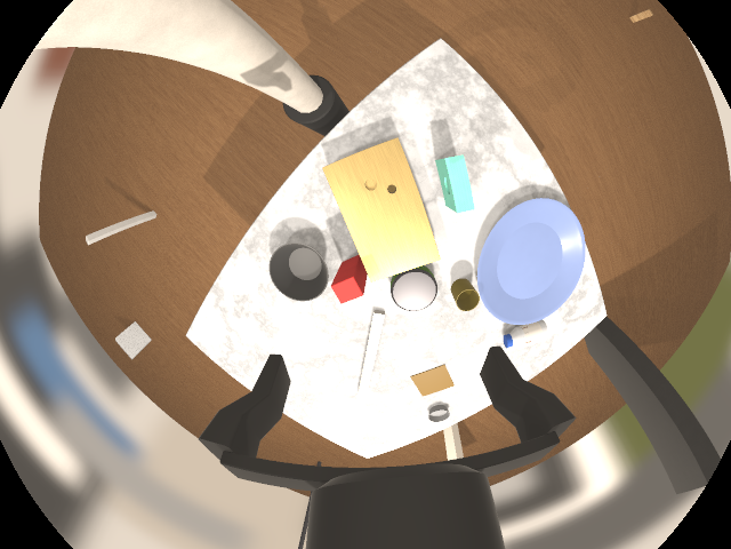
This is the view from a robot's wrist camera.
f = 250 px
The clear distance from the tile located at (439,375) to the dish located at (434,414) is 5.9 centimeters.
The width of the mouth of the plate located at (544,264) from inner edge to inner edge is 26.1 centimeters.
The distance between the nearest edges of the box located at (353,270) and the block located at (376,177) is 0.6 centimeters.
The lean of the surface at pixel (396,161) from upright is 90 degrees.
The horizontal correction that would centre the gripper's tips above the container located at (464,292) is 19.1 centimeters.
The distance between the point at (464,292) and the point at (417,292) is 10.2 centimeters.
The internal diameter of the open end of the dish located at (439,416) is 6.0 centimeters.
